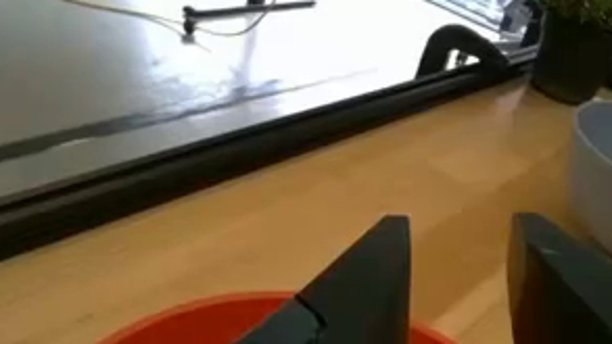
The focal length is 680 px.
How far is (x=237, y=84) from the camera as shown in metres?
2.569

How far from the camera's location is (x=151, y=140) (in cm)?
212.9

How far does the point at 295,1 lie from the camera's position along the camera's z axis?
3.517 m

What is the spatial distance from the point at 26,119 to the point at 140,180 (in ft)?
6.170

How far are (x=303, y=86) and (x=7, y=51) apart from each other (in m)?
1.036

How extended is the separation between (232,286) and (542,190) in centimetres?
25.0

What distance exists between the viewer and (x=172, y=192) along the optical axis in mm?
381

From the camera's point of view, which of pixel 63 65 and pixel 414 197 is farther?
pixel 63 65

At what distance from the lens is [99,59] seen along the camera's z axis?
253.3 cm

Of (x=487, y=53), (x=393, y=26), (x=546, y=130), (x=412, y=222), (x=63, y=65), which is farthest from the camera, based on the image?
(x=393, y=26)

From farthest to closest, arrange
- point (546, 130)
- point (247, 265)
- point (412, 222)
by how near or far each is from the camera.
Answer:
point (546, 130) → point (412, 222) → point (247, 265)

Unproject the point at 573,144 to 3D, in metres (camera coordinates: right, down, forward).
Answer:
(0.166, -0.016, 0.401)

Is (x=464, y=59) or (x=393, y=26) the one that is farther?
(x=393, y=26)

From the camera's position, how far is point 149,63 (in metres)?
2.583

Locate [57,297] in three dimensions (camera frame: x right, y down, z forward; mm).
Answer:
(-104, 53, 308)

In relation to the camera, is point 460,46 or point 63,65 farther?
point 63,65

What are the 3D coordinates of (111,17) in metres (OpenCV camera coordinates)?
(-0.784, -0.638, 2.865)

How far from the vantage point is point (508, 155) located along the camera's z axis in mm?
510

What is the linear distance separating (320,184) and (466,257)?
0.100 m

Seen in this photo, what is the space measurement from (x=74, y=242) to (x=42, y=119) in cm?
190.2

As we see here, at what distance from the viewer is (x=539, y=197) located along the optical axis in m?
0.465

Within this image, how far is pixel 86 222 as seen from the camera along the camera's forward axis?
13.70 inches
